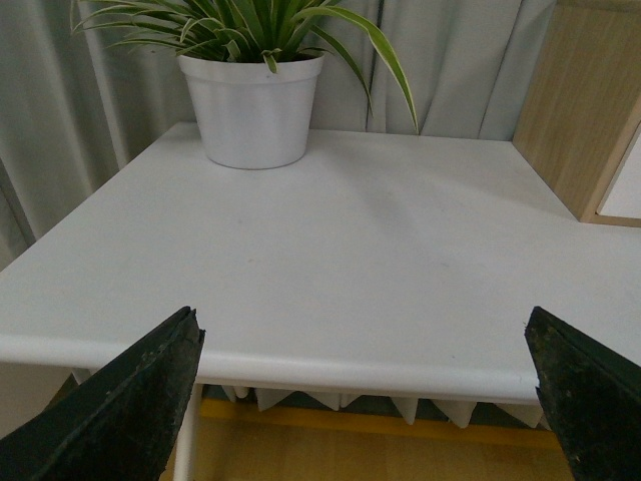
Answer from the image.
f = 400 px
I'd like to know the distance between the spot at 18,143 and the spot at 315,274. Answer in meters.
0.631 m
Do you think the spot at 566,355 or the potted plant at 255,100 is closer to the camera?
The spot at 566,355
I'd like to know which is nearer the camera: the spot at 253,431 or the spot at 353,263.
The spot at 353,263
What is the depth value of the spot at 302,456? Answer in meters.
0.937 m
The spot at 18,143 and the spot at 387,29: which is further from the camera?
The spot at 18,143
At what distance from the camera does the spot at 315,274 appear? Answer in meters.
0.357 m
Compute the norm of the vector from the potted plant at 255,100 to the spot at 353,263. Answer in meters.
0.230 m
